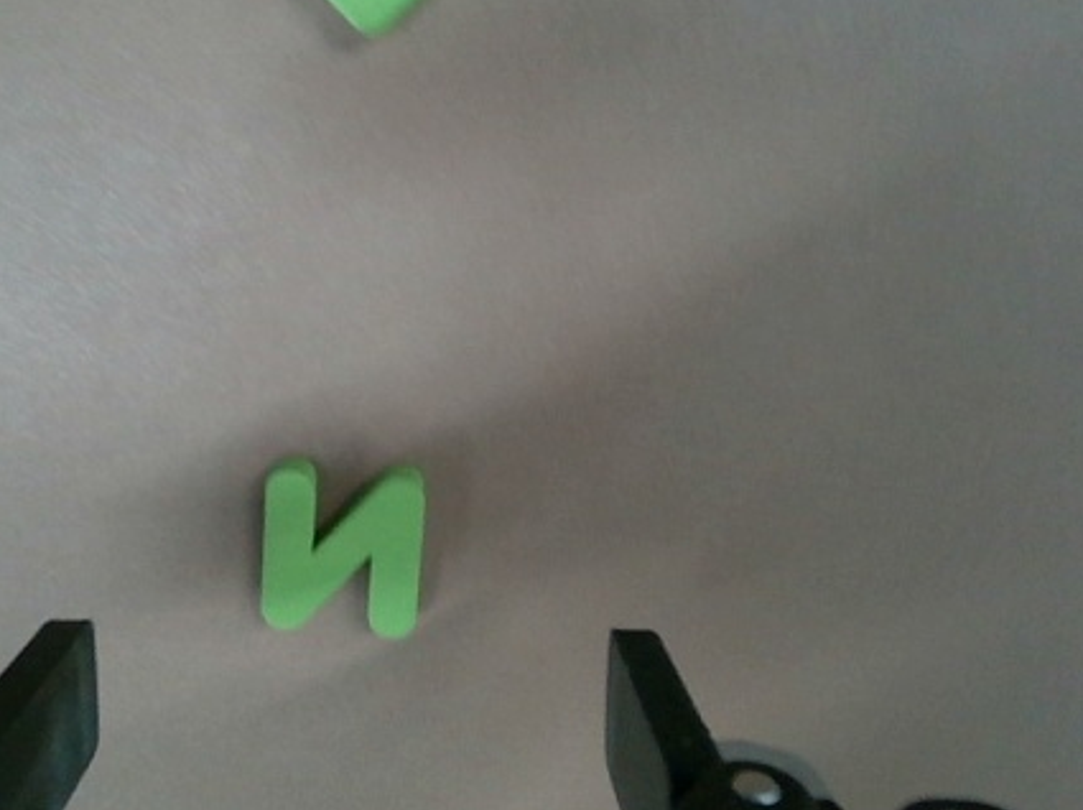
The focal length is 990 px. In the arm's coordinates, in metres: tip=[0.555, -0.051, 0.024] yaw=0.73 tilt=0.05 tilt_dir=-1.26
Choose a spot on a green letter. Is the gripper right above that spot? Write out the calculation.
Green letter: pixel (380, 533)
Where the gripper would land: (363, 610)
Offset right in the image ≈ 0.004 m
Offset up in the image ≈ 0.018 m
Image right, in the arm's axes = (cos(yaw), sin(yaw)) = (cos(0.73), sin(0.73)) = (0.745, 0.667)
Image up, in the arm's axes = (-sin(yaw), cos(yaw)) = (-0.667, 0.745)
Move = offset right * image right + offset up * image up = 0.004 * (0.745, 0.667) + 0.018 * (-0.667, 0.745) = (-0.009, 0.016) m
Target = tip + move = (0.555, -0.051) + (-0.009, 0.016) = (0.546, -0.035) m
Distance to move = sqrt((-0.009)^2 + 0.016^2) = 0.018 m
Lined up (within 0.02 m)? 0.018 < 0.02, so yes
